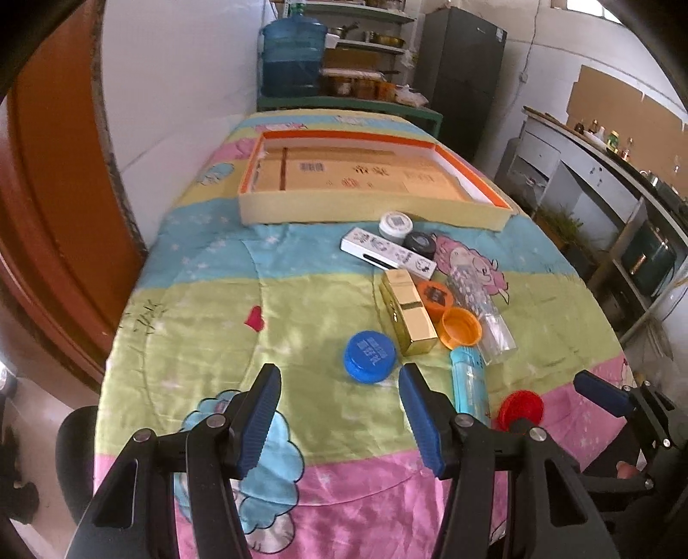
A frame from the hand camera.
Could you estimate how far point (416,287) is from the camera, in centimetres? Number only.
18.2
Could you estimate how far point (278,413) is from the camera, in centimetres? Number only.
12.8
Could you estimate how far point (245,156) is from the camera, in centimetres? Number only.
34.8
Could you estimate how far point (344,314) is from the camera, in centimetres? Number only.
17.4
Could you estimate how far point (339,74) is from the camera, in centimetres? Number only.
81.9
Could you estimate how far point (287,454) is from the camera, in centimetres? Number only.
11.4
